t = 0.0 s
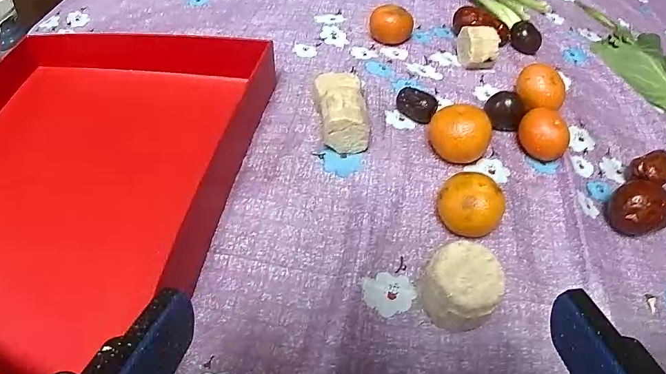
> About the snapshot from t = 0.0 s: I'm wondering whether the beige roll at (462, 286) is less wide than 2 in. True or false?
True
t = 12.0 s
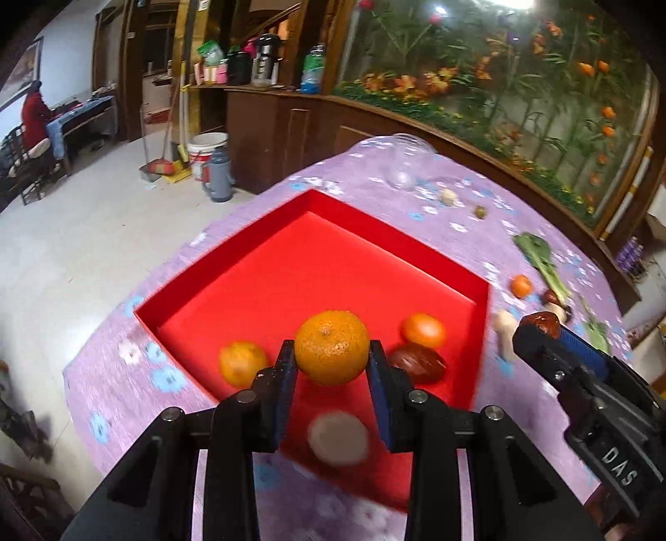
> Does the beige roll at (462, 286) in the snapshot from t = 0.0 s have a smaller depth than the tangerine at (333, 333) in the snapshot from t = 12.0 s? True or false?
False
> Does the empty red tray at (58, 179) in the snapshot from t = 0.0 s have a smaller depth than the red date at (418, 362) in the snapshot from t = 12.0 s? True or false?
False
